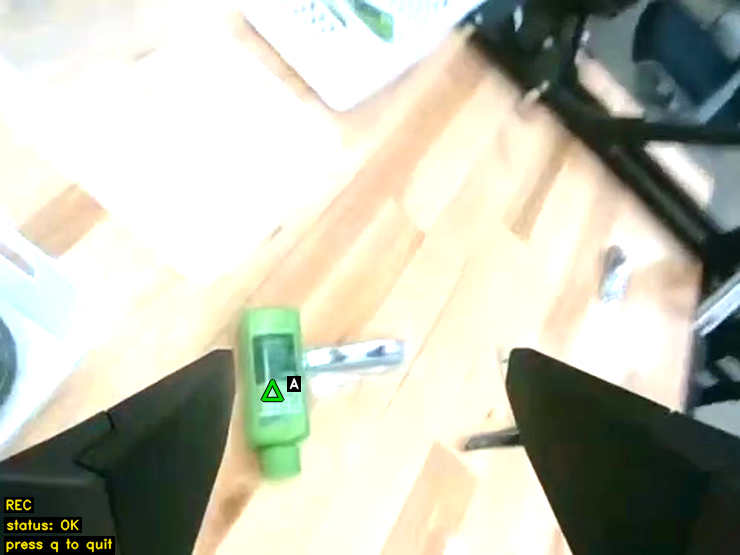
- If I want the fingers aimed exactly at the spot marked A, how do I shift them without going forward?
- 46 mm left / 101 mm down
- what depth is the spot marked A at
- approximately 287 mm
